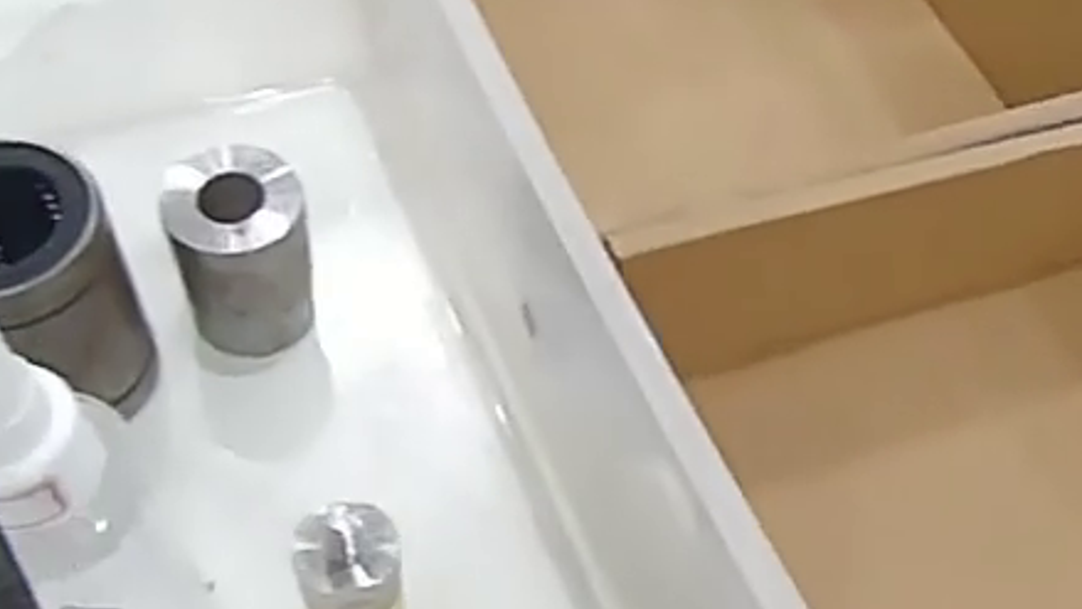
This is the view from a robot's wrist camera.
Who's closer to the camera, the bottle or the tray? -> the bottle
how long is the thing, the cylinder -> 6.1 centimeters
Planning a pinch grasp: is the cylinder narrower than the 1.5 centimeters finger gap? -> no
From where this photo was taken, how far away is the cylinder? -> 31.2 centimeters
